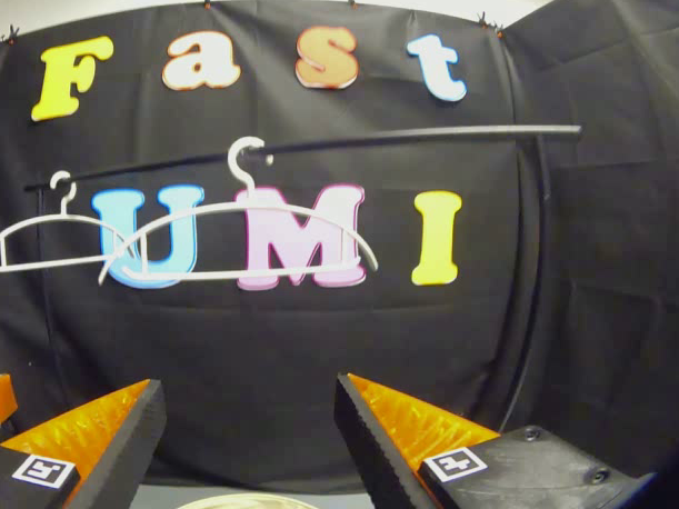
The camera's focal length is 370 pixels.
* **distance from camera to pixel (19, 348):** 28.4 inches
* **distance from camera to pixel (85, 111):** 28.0 inches
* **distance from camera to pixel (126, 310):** 32.2 inches
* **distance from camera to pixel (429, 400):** 41.0 inches
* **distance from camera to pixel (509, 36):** 40.0 inches
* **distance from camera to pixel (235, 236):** 34.1 inches
